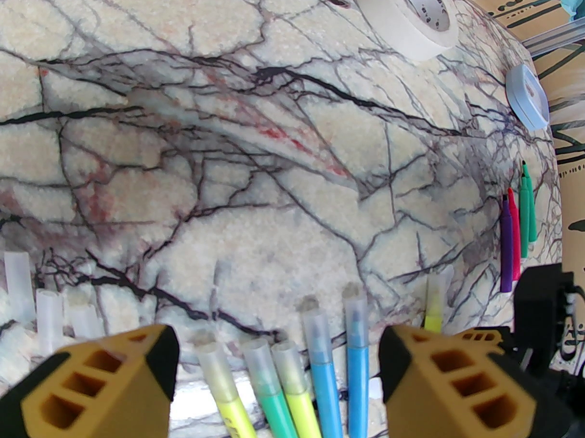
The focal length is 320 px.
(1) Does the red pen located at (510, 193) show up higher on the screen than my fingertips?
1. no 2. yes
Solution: 2
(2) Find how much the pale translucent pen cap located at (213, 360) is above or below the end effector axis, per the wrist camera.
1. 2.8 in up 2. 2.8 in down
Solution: 2
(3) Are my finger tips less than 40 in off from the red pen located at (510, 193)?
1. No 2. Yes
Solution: 2
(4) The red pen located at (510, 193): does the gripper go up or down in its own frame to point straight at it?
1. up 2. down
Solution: 2
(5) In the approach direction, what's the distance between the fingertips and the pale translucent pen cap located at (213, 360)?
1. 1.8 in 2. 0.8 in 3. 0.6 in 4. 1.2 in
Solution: 4
